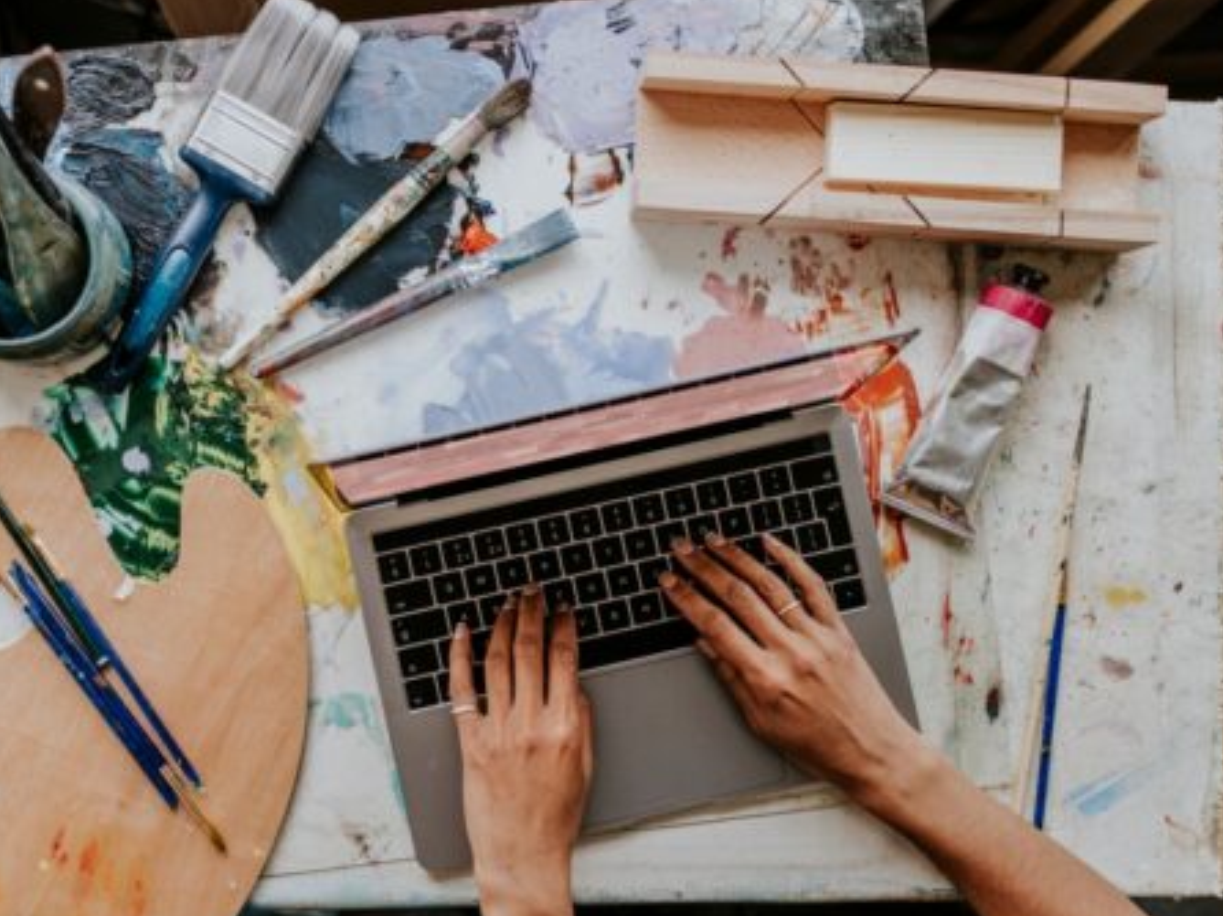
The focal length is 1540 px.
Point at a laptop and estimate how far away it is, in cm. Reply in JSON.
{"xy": [607, 569], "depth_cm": 86.5}
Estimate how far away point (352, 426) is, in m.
0.90
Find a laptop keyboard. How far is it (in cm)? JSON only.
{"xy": [604, 558], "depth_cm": 86.4}
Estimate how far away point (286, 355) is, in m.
0.89
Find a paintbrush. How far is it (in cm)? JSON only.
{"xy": [1057, 621], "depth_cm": 89.7}
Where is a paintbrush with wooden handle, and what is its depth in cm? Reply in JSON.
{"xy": [385, 212], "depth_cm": 90.2}
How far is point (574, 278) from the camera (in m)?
0.91
